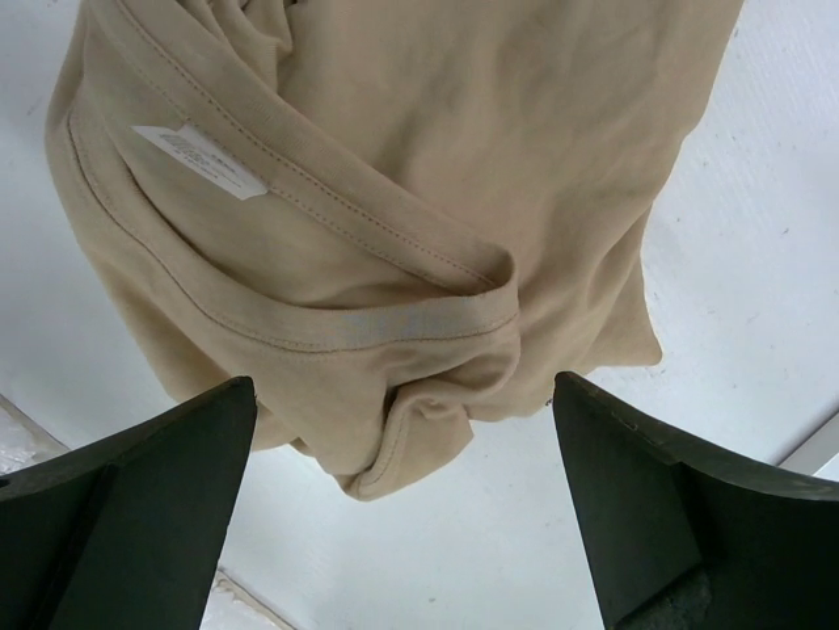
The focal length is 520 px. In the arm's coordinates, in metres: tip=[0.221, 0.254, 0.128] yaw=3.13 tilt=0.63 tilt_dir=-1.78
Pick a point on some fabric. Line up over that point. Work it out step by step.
Fabric: pixel (459, 163)
Where the gripper would land: (393, 347)
Gap right in the image ≈ 0.028 m
Gap up in the image ≈ 0.063 m
Image right, in the arm's axes = (cos(yaw), sin(yaw)) = (cos(3.13), sin(3.13)) = (-1.000, 0.012)
Image up, in the arm's axes = (-sin(yaw), cos(yaw)) = (-0.012, -1.000)
Move = gap right * image right + gap up * image up = 0.028 * (-1.000, 0.012) + 0.063 * (-0.012, -1.000) = (-0.029, -0.063) m
Target = tip + move = (0.221, 0.254) + (-0.029, -0.063) = (0.192, 0.191) m
Distance to move = sqrt((-0.029)^2 + (-0.063)^2) = 0.069 m
Lined up before the move (within 0.02 m)? 0.069 >= 0.02, so no
